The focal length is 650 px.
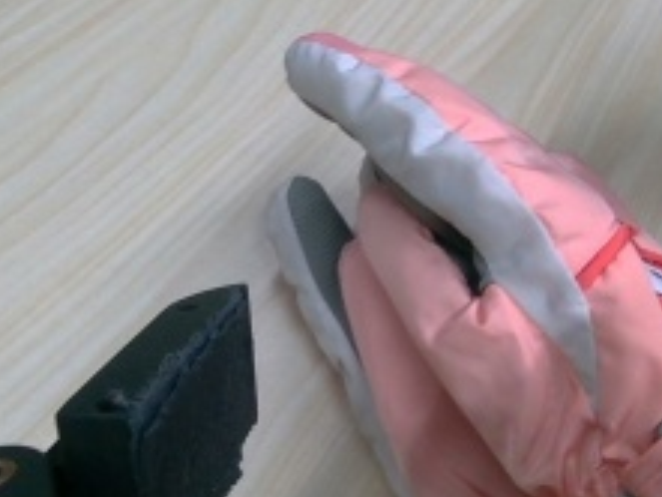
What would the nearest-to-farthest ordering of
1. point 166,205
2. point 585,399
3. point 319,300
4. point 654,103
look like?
point 585,399
point 319,300
point 166,205
point 654,103

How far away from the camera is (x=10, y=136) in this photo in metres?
0.27

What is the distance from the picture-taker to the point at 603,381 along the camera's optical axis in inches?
5.27

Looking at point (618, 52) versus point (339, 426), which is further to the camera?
point (618, 52)

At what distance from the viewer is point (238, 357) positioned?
0.09 metres

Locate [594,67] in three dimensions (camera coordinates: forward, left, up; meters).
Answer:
(0.312, -0.132, 0.091)

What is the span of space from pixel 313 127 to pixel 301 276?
8.9 cm

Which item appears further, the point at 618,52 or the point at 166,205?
the point at 618,52

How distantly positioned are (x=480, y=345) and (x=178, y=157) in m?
0.17

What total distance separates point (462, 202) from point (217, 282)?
0.383 feet

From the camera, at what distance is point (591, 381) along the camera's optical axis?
0.14 meters

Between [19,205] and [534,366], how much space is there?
19.7cm

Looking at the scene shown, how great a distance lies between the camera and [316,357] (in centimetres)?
22.2

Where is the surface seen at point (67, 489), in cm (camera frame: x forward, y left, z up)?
(6.8, 2.6, -2.4)

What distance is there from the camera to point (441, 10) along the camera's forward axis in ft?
1.08

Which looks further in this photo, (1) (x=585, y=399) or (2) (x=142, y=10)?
(2) (x=142, y=10)

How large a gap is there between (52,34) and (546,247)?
25.1cm

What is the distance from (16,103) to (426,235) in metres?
0.19

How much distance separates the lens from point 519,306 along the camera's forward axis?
143 millimetres

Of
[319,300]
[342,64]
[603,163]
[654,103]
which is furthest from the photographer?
[654,103]

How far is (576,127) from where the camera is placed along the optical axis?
11.36 inches

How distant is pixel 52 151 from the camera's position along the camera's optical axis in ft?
0.88

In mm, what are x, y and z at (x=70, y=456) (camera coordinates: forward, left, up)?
(68, 26, -21)
